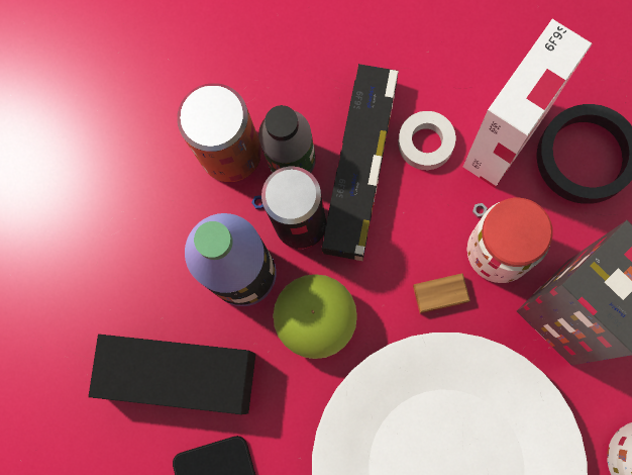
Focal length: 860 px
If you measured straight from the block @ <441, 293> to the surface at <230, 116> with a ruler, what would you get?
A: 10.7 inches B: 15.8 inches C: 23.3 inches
A
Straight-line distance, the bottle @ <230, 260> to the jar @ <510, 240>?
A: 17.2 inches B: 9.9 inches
B
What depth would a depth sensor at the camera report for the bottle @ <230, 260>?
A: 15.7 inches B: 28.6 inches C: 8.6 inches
B
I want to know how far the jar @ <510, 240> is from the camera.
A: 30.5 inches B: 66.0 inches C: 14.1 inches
A
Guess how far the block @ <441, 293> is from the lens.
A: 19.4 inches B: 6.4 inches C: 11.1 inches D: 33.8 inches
D
